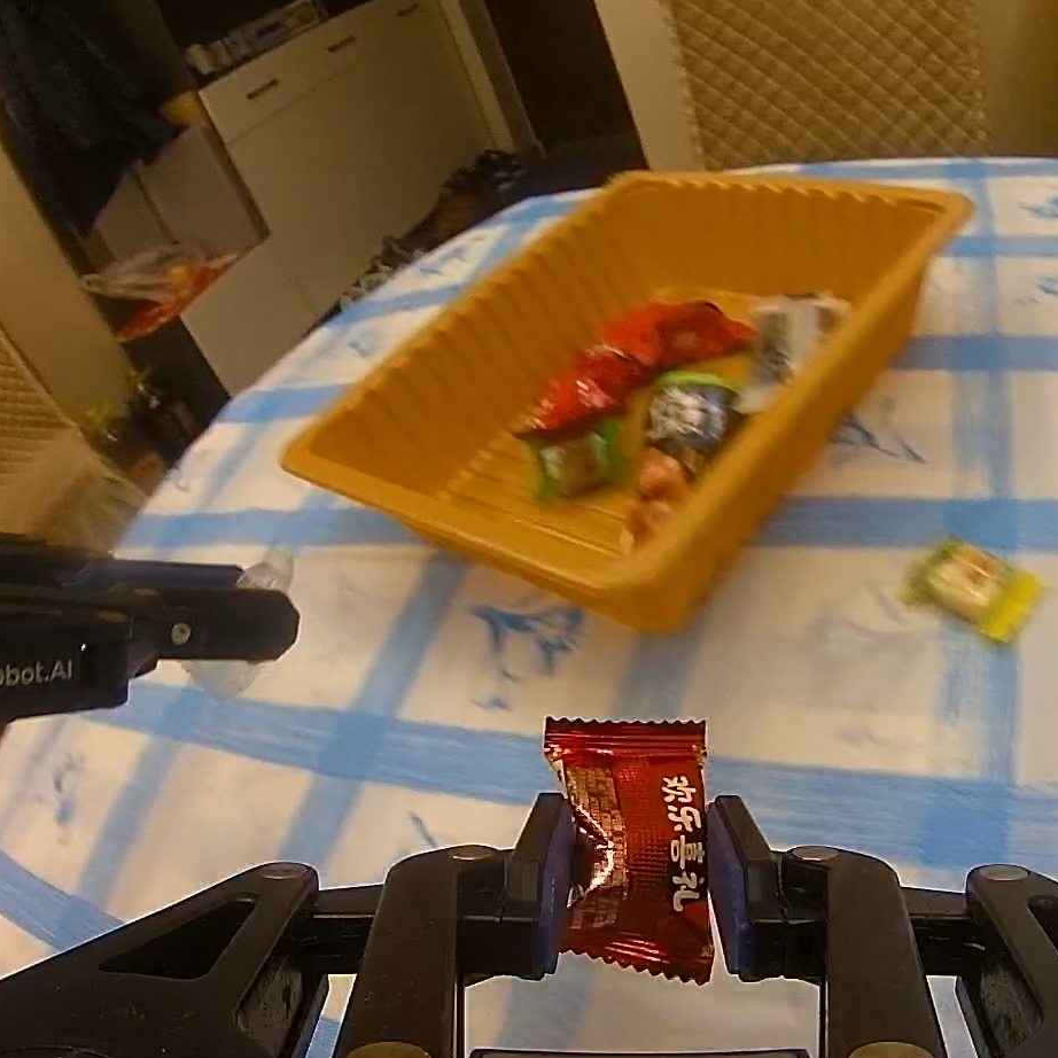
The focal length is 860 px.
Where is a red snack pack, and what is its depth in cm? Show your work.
Location: (630, 777)
Endpoints: (624, 724), (633, 969)
Span in the image = √((633 − 624)² + (969 − 724)²) = 245 px
True span ≈ 4.3 cm
Distance = focal length × true span ÷ span in the image = 860 × 4.3 ÷ 245 = 15.1 cm
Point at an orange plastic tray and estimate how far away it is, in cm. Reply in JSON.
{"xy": [420, 440], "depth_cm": 39.6}
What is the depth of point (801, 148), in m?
1.074
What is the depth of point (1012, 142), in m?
1.131
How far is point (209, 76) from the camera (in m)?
1.852
